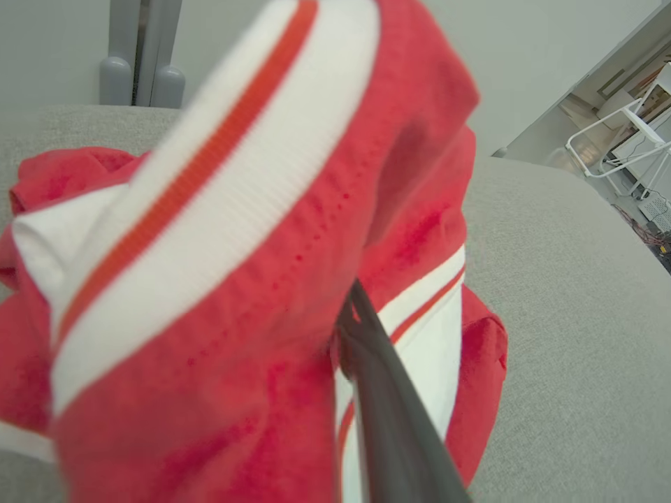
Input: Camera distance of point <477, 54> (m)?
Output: About 0.691 meters.
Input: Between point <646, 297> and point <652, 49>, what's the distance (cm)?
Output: About 390.7 centimeters.
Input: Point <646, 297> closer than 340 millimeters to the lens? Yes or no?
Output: No.
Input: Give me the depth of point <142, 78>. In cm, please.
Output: About 46.0 centimeters.
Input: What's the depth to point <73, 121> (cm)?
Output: About 21.7 centimeters.
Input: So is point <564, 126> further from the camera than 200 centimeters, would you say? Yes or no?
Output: Yes.
